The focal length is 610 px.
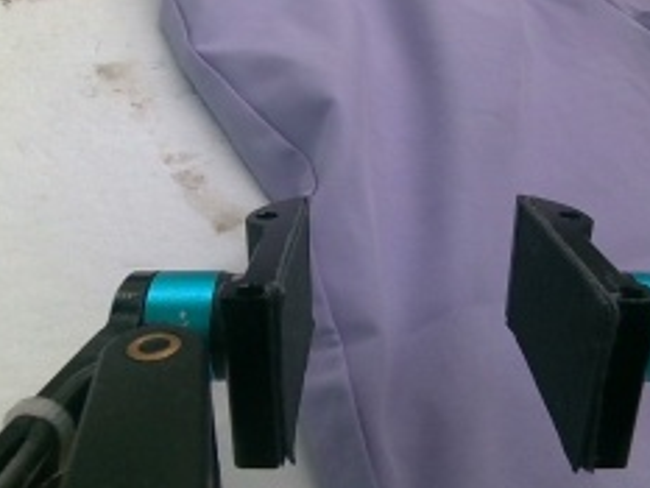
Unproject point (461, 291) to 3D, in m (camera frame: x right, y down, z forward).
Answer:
(0.035, 0.012, 0.151)

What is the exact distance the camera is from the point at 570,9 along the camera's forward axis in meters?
0.26

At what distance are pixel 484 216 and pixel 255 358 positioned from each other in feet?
0.35

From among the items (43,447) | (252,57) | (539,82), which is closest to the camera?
(43,447)

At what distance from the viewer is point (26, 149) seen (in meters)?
0.16

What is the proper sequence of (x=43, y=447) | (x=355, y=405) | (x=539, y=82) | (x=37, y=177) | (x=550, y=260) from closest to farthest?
(x=43, y=447) < (x=550, y=260) < (x=355, y=405) < (x=37, y=177) < (x=539, y=82)

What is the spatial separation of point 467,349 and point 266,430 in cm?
7.3

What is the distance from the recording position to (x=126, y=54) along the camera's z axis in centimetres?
19.3

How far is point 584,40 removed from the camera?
243mm

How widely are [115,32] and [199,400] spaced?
17.0 cm

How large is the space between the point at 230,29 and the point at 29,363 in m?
0.12

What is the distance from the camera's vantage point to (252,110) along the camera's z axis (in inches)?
6.80

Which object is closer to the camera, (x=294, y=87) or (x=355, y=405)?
(x=355, y=405)

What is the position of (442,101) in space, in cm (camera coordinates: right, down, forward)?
(3.8, -4.6, 19.5)

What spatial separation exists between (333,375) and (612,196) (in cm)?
11.3

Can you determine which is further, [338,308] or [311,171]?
[311,171]

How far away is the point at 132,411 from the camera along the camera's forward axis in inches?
2.42

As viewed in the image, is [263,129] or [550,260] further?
[263,129]

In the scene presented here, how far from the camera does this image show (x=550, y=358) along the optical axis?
87mm

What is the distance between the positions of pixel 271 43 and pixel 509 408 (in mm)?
126

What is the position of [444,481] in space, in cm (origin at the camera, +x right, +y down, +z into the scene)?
(2.4, 4.8, 12.1)

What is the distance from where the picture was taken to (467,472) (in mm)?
123

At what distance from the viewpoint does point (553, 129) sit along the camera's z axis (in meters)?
0.20
